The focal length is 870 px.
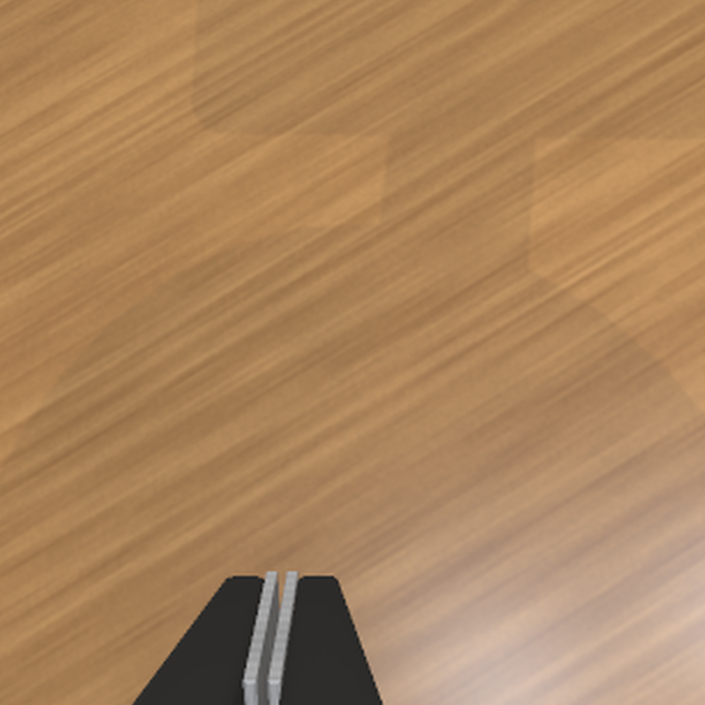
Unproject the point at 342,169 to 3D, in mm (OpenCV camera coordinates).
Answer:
(-1, -23, 113)

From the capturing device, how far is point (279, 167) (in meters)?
0.114

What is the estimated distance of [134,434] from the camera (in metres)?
0.106

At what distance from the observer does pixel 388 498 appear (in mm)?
97

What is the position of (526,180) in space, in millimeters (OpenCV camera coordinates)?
(21, -21, 108)

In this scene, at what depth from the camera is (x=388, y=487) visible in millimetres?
98

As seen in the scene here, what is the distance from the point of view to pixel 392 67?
0.382 ft

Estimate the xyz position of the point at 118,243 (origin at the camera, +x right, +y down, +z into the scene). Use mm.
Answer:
(-29, -14, 115)

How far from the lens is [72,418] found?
0.353ft

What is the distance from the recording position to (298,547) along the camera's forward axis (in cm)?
9.7

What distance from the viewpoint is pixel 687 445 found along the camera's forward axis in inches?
3.67

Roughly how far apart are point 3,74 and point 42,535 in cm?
6.5

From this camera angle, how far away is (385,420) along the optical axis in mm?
101
